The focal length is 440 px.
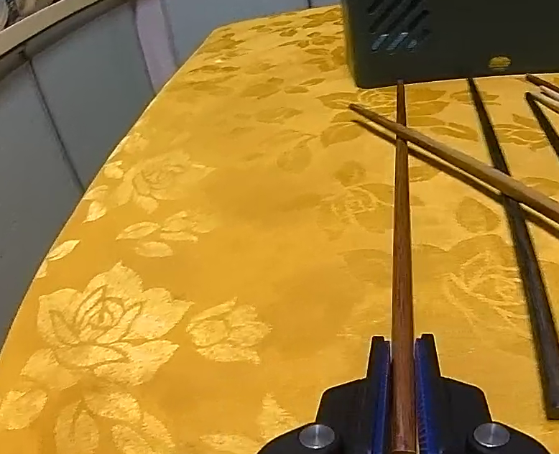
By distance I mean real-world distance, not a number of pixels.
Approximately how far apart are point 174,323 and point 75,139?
0.764m

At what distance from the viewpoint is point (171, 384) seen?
0.140 metres

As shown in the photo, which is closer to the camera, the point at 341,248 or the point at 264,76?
the point at 341,248

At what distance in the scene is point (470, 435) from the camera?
67 millimetres

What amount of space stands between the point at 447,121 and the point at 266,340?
0.168 metres

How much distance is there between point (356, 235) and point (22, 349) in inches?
6.19

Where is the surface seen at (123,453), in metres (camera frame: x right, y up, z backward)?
(-0.054, -0.069, -0.123)

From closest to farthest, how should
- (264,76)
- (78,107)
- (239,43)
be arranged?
(264,76) → (239,43) → (78,107)

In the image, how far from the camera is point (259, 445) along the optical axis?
117 millimetres

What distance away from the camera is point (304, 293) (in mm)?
158

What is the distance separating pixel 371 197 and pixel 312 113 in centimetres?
10.2

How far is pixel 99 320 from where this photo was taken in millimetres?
172

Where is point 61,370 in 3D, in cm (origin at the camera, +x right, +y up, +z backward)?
(-9.1, -5.4, -15.6)

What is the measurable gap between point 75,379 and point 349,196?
140mm

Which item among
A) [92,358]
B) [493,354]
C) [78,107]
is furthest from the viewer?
[78,107]

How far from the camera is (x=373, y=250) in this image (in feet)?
0.548

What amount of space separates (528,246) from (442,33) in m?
0.186

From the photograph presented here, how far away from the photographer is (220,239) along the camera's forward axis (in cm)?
19.4

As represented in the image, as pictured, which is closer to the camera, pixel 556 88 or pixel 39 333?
pixel 39 333

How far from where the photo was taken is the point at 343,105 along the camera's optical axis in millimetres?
278

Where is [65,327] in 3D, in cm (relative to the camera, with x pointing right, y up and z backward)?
(-9.6, -4.1, -17.4)

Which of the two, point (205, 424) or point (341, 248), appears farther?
point (341, 248)

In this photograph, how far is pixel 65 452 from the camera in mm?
127
